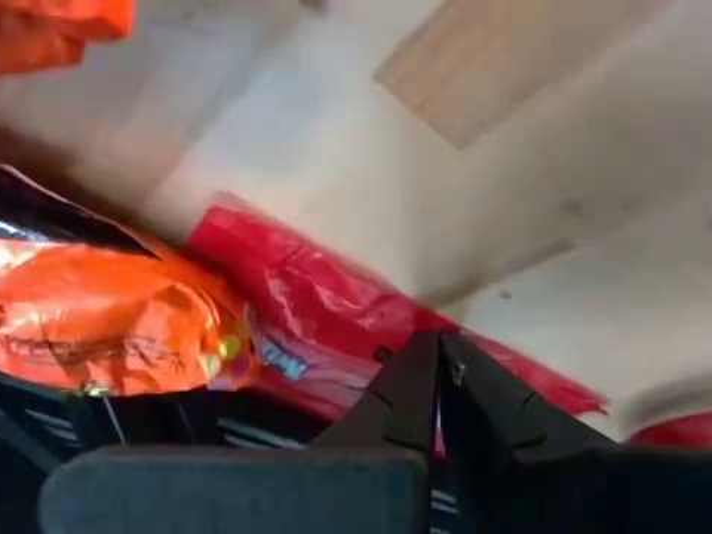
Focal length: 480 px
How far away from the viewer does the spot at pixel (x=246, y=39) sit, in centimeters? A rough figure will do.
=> Somewhere near 6 cm.
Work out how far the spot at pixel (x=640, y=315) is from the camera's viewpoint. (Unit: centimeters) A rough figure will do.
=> 10 cm from the camera.
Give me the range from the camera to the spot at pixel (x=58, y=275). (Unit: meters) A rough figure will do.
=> Its depth is about 0.08 m.
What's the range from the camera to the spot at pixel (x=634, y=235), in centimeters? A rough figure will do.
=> Somewhere near 8 cm.
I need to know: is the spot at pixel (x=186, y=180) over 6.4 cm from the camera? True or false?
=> True
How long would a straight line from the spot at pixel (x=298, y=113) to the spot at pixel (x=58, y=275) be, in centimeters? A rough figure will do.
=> About 5 cm apart.
